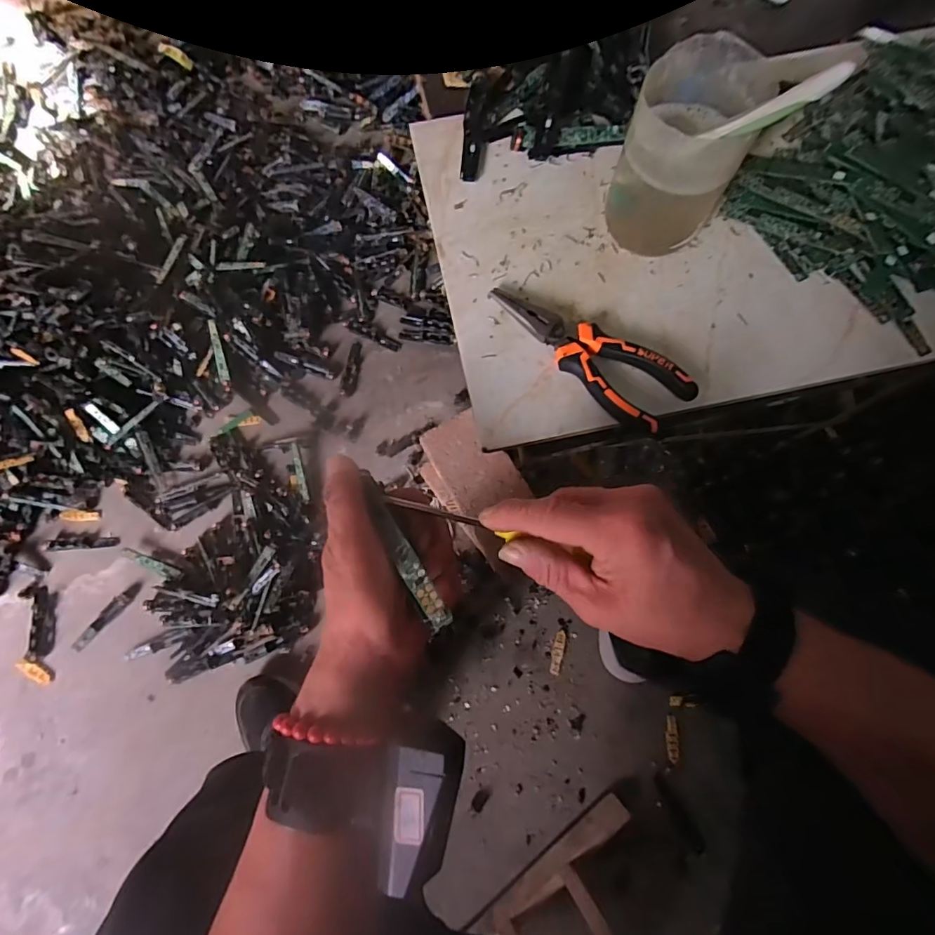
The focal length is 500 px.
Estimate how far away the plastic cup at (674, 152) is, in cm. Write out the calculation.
Opposite edges: (735, 35), (628, 251)
True size across the view ≈ 16.3 cm
Size in pixels = √((735 − 628)² + (251 − 35)²) = 241 px
Distance from the camera = focal length × true size / size in pixels = 500 × 16.3 / 241 = 33.8 cm
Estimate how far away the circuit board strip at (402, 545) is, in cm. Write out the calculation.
Opposite edges: (363, 473), (448, 626)
True size across the view ≈ 9.3 cm
Size in pixels = √((448 − 363)² + (626 − 473)²) = 175 px
Distance from the camera = focal length × true size / size in pixels = 500 × 9.3 / 175 = 26.6 cm
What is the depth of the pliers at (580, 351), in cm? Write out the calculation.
Opposite edges: (489, 293), (696, 397)
True size across the view ≈ 16.4 cm
Size in pixels = √((696 − 489)² + (397 − 293)²) = 232 px
Distance from the camera = focal length × true size / size in pixels = 500 × 16.4 / 232 = 35.3 cm
